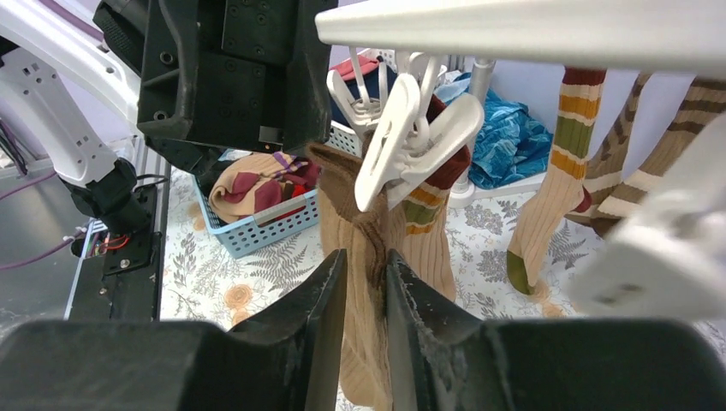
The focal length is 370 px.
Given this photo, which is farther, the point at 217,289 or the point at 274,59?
the point at 217,289

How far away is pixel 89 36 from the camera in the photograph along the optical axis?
1.030 ft

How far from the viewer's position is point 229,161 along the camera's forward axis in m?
0.71

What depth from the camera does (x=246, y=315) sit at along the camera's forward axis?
0.53 metres

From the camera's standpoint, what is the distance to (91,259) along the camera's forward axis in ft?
2.00

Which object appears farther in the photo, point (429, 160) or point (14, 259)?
point (14, 259)

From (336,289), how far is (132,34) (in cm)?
25.8

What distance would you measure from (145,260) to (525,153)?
667 millimetres

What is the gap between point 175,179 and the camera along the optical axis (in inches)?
29.02

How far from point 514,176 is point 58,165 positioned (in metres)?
0.69

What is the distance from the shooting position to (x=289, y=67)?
0.22 m

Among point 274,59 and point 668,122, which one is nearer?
point 274,59

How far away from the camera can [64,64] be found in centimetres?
32.0

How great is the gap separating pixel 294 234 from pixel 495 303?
329mm

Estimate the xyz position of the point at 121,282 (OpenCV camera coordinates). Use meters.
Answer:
(-0.385, 0.115, 0.576)

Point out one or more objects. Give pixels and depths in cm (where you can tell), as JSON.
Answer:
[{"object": "clip", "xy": [659, 257]}, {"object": "socks", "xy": [368, 240], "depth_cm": 14.4}]

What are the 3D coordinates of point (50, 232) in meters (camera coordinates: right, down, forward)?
(-0.569, 0.041, 0.660)

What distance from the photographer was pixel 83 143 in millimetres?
487
